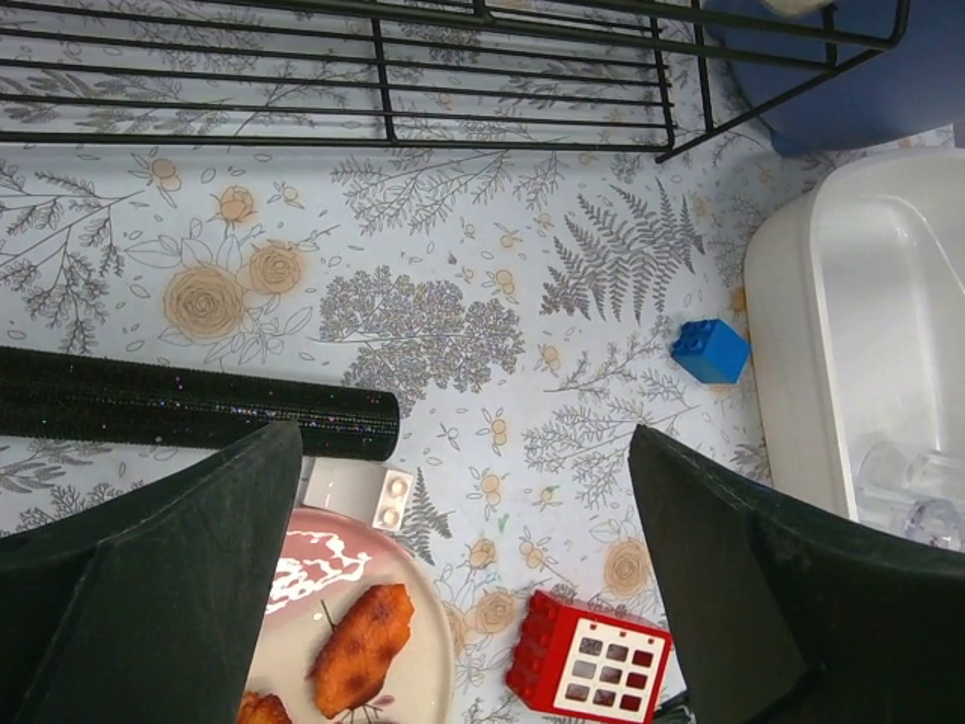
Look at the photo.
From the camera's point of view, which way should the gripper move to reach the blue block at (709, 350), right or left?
right
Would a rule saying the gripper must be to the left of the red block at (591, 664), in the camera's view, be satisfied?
yes
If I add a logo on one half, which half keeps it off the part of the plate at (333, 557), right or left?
right
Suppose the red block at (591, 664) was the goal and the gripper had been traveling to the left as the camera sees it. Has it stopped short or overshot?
overshot
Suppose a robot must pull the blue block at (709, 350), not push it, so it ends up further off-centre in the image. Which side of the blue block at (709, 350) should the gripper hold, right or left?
right
